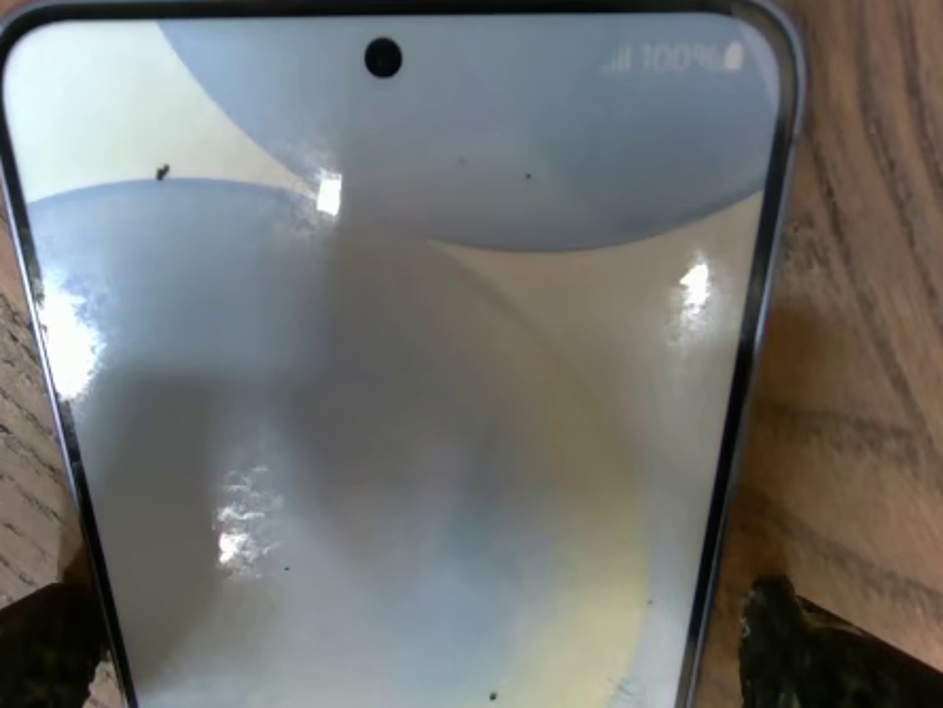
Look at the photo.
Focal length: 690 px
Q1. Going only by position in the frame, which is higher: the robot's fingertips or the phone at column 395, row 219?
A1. The phone at column 395, row 219

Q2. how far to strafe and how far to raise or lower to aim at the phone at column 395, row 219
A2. Left 0.2 centimetres, then up 5.7 centimetres

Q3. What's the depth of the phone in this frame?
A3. 6.7 centimetres

